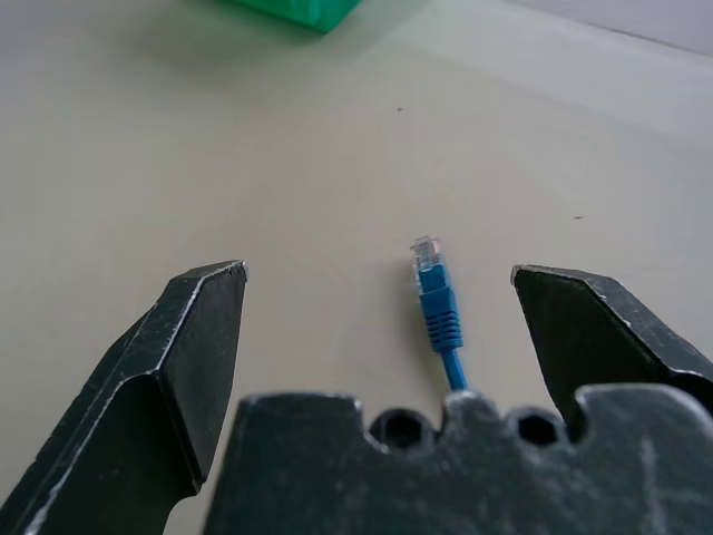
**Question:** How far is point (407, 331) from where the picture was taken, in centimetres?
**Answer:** About 15.7 cm from the camera.

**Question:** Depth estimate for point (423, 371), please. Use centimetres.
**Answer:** It's roughly 14.9 cm from the lens.

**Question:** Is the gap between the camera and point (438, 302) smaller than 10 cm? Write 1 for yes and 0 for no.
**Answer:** 0

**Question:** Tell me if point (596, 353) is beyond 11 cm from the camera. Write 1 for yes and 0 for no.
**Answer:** 0

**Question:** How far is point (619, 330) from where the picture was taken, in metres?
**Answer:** 0.066 m.

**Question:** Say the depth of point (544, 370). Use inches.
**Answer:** The camera is 3.5 in from point (544, 370).

